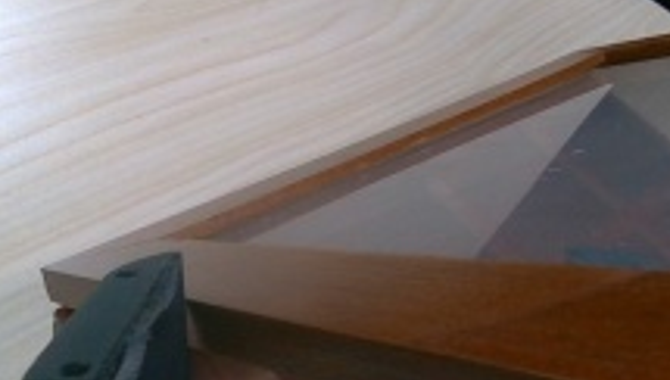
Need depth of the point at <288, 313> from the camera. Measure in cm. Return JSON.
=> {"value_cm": 9}
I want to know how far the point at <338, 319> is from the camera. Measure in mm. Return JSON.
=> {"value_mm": 88}
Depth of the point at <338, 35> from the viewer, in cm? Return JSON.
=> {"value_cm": 38}
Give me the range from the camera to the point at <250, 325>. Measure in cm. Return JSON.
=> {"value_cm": 10}
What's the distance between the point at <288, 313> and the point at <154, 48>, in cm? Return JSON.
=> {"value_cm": 26}
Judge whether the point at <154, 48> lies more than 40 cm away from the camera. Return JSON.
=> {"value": false}
